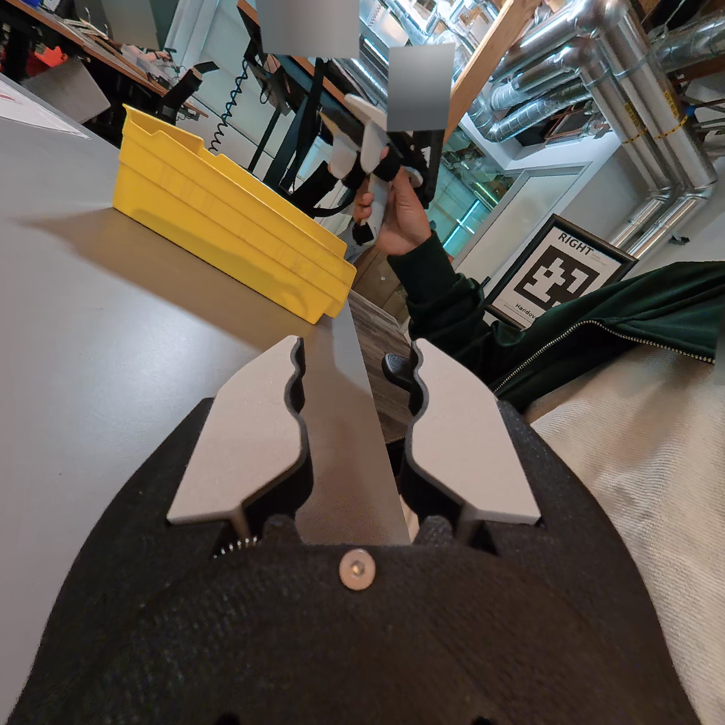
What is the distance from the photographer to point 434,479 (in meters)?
0.07

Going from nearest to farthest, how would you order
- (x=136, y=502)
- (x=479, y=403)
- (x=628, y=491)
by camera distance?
(x=136, y=502) → (x=479, y=403) → (x=628, y=491)

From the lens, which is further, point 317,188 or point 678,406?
point 317,188

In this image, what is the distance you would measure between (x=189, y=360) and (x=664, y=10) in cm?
364.2

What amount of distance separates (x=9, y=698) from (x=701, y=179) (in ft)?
11.73

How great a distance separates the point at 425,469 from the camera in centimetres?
7.1

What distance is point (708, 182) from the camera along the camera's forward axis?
2.18 meters

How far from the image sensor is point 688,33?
1755 millimetres

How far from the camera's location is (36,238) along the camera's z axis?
230mm

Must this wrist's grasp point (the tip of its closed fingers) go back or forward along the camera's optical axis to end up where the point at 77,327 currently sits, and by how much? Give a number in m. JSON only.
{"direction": "forward", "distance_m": 0.046}

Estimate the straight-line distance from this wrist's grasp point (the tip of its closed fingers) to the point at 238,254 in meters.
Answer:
0.30

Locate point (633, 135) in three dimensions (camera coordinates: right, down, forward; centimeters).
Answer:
(196.4, -164.4, 220.5)

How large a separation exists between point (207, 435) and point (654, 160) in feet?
11.48

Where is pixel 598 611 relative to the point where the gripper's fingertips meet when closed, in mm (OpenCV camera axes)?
(39, 49, -96)

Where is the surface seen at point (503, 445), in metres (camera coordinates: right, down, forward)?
(0.035, 0.021, 0.076)

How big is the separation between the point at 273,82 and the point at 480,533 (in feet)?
7.01

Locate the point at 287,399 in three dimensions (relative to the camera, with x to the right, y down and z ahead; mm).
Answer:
(-23, 11, 92)

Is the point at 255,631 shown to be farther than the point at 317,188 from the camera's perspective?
No

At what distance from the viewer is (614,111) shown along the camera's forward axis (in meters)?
2.14

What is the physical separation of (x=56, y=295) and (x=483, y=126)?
4465 mm

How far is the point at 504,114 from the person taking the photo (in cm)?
349.3

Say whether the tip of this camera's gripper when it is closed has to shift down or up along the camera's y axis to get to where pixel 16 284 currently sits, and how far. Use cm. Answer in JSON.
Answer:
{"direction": "up", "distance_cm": 3.8}

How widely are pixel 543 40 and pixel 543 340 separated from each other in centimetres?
285.5

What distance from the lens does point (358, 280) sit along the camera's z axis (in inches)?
177.00

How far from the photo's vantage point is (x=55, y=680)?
1.67 inches

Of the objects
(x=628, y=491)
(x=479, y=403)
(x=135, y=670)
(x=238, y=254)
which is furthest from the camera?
(x=238, y=254)

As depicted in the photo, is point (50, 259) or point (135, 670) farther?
point (50, 259)
